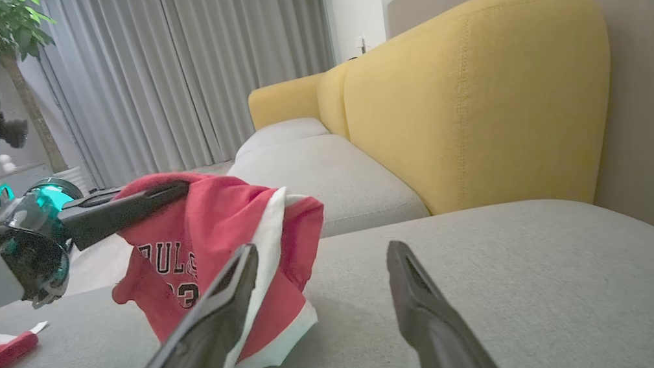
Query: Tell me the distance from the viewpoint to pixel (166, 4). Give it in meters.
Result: 3.365 m
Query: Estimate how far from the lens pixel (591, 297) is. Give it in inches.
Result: 10.4 in
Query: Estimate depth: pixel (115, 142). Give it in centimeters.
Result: 359.3 cm
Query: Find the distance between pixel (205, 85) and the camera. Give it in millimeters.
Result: 3585 mm
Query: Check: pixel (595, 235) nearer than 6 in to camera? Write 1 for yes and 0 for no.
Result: 0
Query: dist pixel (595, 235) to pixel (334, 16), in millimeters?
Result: 3151 mm
